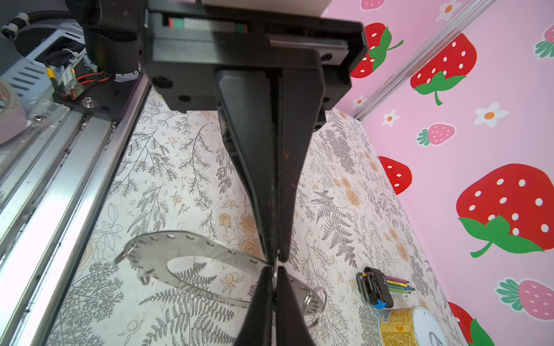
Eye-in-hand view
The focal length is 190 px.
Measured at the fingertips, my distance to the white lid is 367 millimeters.
